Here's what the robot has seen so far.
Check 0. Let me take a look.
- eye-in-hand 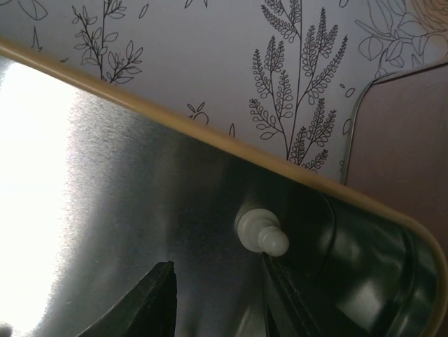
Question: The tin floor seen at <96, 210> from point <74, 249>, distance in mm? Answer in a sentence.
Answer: A straight line from the tin floor seen at <96, 210> to point <74, 249> would be 17 mm long.

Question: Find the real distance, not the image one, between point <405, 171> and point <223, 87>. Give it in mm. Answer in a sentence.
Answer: From point <405, 171> to point <223, 87> it is 66 mm.

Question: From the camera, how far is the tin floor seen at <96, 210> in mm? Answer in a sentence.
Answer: The estimated depth of the tin floor seen at <96, 210> from the camera is 107 mm.

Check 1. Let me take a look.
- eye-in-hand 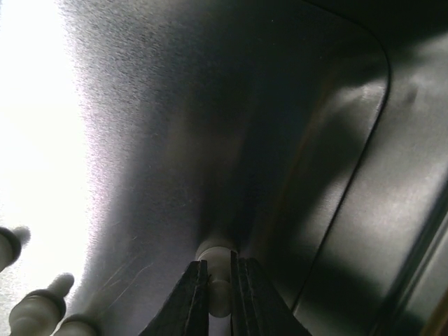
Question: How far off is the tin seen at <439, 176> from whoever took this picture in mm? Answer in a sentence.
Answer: The camera is separated from the tin seen at <439, 176> by 111 mm.

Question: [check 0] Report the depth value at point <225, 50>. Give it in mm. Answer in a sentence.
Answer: The camera is separated from point <225, 50> by 111 mm.

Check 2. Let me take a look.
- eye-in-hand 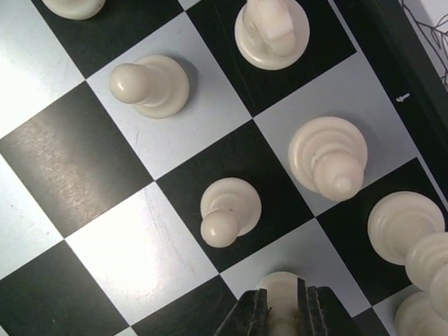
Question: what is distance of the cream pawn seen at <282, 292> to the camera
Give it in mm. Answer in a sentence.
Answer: The range from the camera to the cream pawn seen at <282, 292> is 96 mm.

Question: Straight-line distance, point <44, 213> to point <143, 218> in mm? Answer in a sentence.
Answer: Measured in 3D, the distance from point <44, 213> to point <143, 218> is 28 mm.

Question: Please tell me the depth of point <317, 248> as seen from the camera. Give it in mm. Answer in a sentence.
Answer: Point <317, 248> has a depth from the camera of 104 mm.

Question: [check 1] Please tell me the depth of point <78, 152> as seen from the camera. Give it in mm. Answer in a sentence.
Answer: The distance from the camera to point <78, 152> is 98 mm.

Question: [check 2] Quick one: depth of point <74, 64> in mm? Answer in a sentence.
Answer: The camera is separated from point <74, 64> by 106 mm.

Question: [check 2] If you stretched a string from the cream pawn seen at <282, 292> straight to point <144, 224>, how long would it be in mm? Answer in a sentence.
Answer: Measured point to point, the cream pawn seen at <282, 292> and point <144, 224> are 42 mm apart.

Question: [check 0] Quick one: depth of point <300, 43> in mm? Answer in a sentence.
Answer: The range from the camera to point <300, 43> is 114 mm.

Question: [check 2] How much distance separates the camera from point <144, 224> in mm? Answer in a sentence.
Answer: The camera is separated from point <144, 224> by 110 mm.

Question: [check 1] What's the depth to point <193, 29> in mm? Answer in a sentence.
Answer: Point <193, 29> lies at roughly 93 mm from the camera.

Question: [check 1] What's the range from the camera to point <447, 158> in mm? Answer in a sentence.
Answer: The camera depth at point <447, 158> is 110 mm.

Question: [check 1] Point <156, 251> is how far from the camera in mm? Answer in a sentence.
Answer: The depth of point <156, 251> is 106 mm.

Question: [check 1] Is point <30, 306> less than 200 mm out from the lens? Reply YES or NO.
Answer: YES.

